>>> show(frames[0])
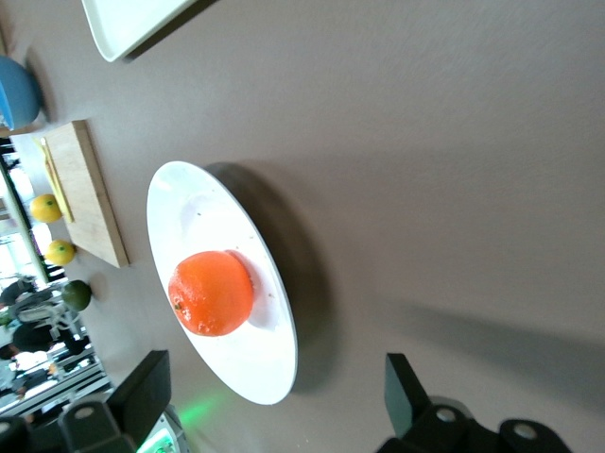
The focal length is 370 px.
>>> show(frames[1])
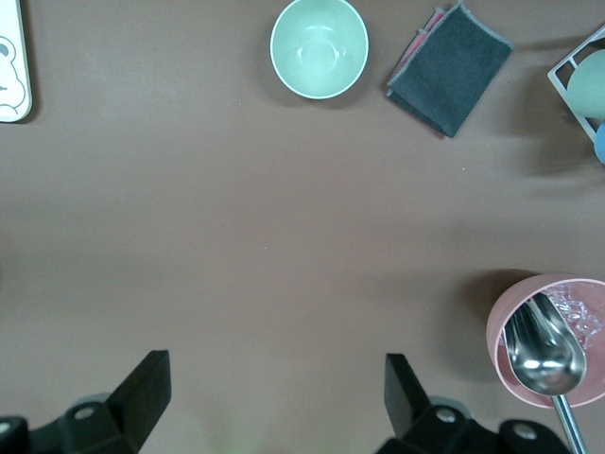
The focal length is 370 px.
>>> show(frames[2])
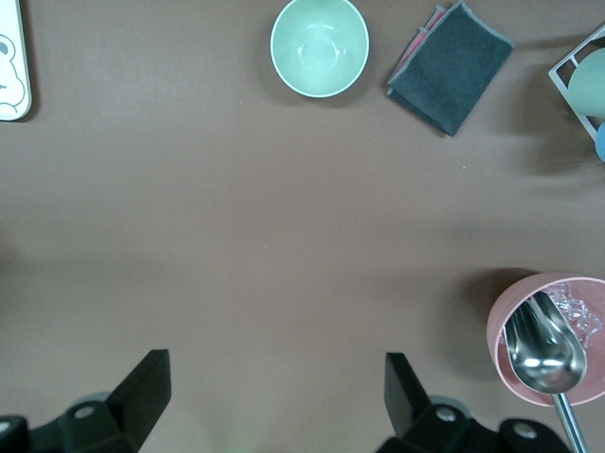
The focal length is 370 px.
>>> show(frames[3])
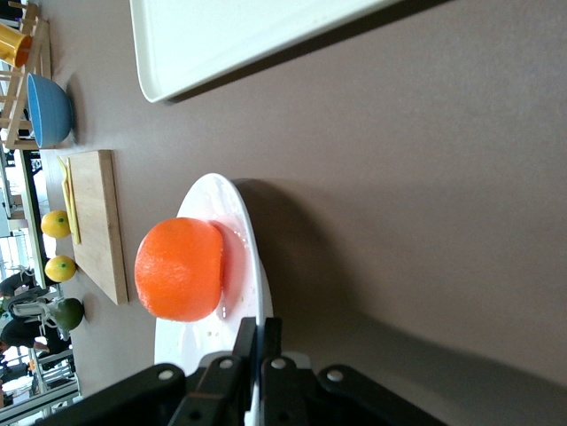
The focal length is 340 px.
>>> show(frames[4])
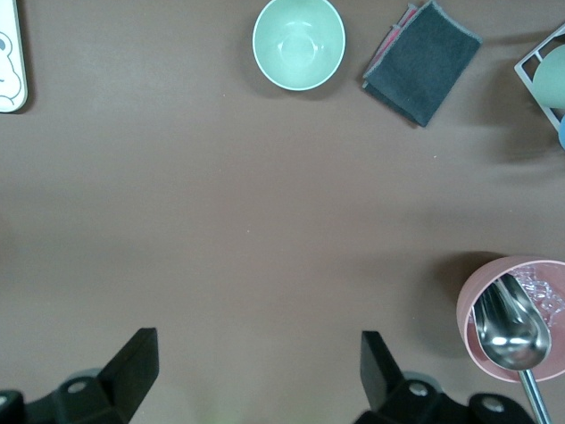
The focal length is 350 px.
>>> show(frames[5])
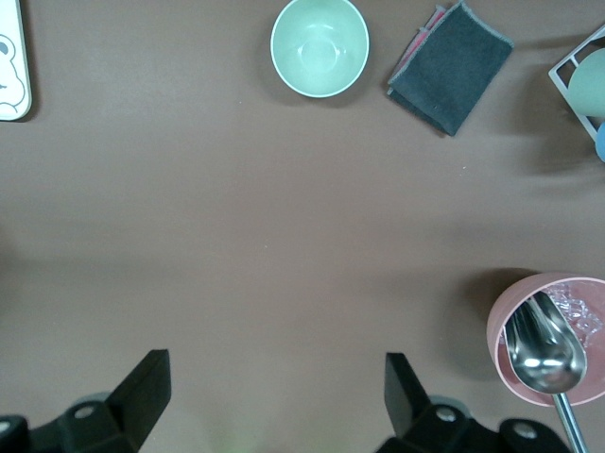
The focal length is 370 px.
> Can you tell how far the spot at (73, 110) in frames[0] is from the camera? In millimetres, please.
The spot at (73, 110) in frames[0] appears at a camera distance of 549 millimetres.
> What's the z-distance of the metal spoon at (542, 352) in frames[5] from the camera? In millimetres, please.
The camera is separated from the metal spoon at (542, 352) in frames[5] by 520 millimetres.
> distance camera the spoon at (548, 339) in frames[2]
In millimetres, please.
The spoon at (548, 339) in frames[2] appears at a camera distance of 519 millimetres.
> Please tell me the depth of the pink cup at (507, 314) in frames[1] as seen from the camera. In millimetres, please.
From the look of it, the pink cup at (507, 314) in frames[1] is 480 millimetres from the camera.
